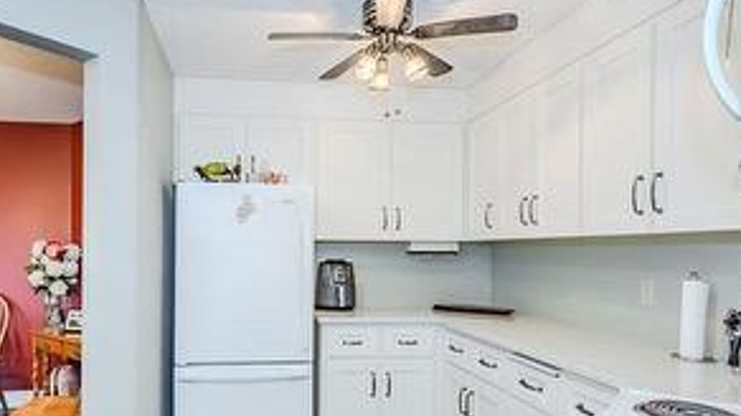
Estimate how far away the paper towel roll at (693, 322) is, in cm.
197.7
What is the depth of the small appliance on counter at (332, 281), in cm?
345.7
